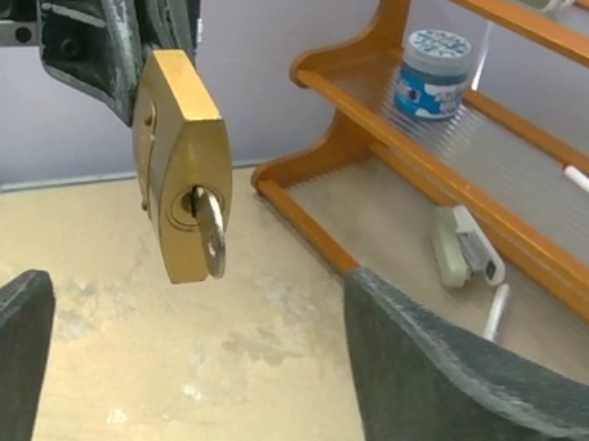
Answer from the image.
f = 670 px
Longest side of the gold lock at pixel x=180, y=132 — how long, in m? No need to be exact.
=> 0.06
